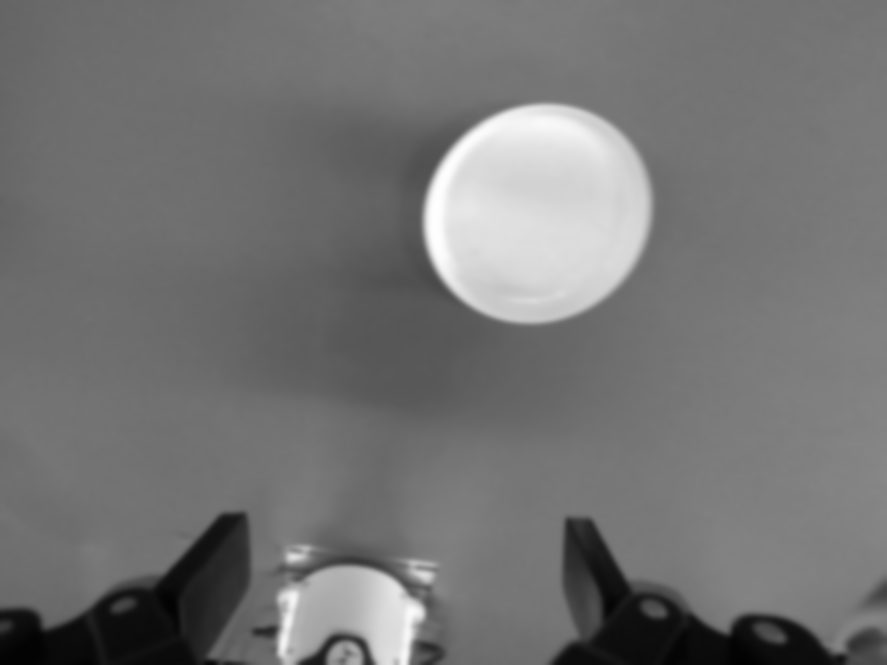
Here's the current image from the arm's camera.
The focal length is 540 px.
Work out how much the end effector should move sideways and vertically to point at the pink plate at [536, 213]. right: 9.1 centimetres / up: 12.9 centimetres
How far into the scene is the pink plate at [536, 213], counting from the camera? 45.7 centimetres
